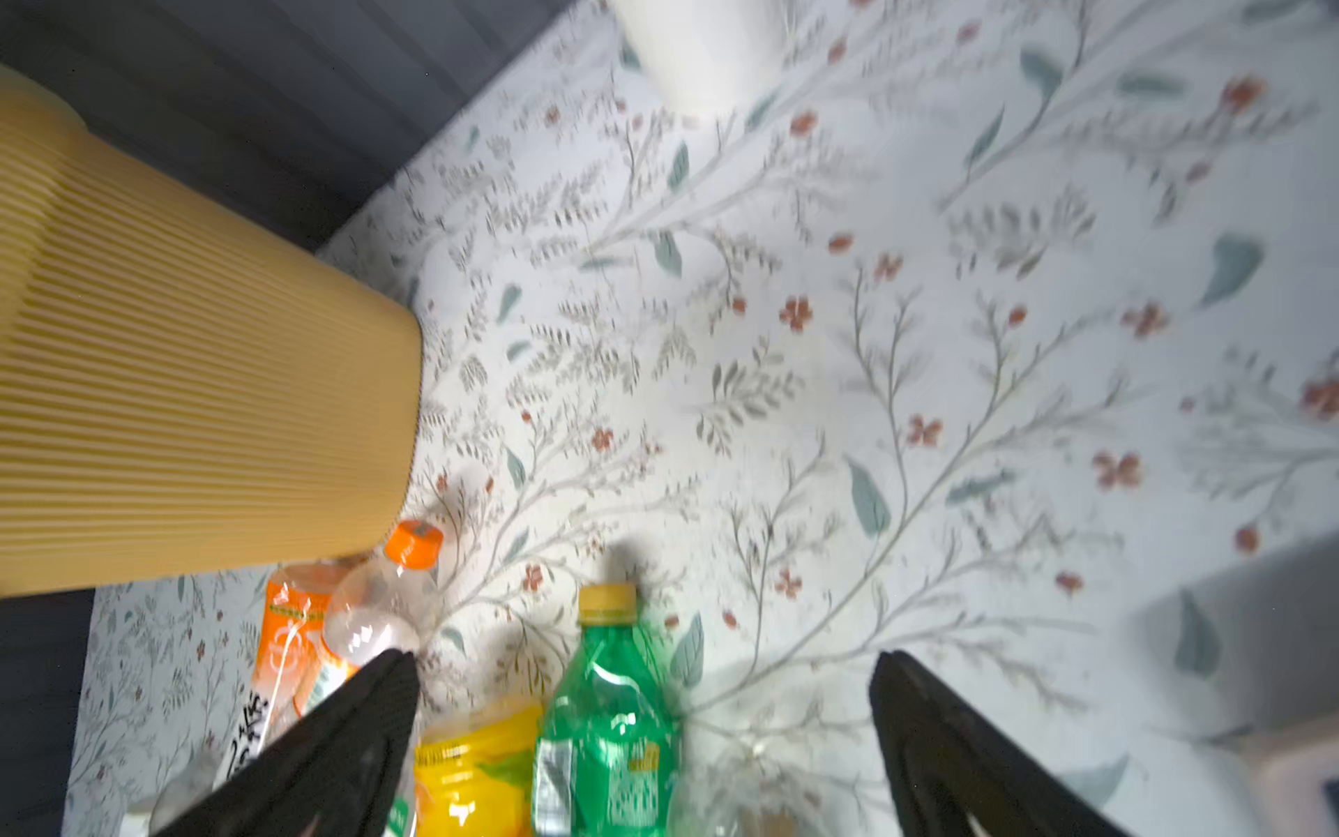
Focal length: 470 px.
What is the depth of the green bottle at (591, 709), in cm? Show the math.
Actual size ~ 5.8 cm
Endpoints: (545, 709), (671, 709)
Apparent size = 671 - 545 = 126 px
Depth = focal length * actual size / apparent size = 470 * 5.8 / 126 = 21.6 cm
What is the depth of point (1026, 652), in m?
0.174
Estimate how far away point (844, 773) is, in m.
0.193
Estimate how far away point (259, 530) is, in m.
0.281
